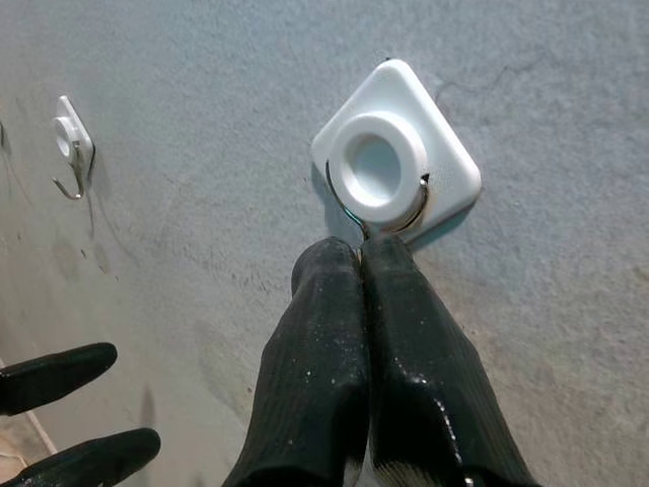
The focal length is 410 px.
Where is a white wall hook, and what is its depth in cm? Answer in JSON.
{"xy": [392, 161], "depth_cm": 10.8}
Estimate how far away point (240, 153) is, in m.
0.16
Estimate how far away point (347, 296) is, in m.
0.08
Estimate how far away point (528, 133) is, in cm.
8.8
